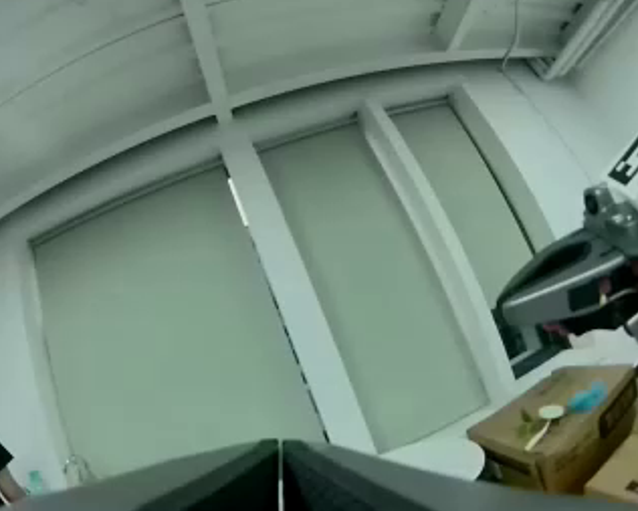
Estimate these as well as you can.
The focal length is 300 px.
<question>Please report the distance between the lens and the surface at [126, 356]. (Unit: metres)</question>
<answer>Maybe 1.568 metres.</answer>
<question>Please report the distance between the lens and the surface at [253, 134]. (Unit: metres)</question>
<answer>Maybe 1.977 metres.</answer>
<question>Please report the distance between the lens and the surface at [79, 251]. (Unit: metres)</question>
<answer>Maybe 1.748 metres.</answer>
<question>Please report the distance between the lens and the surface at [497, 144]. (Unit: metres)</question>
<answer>Maybe 2.154 metres.</answer>
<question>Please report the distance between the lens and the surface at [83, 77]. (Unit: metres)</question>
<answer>Maybe 1.287 metres.</answer>
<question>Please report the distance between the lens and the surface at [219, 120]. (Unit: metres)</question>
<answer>Maybe 1.878 metres.</answer>
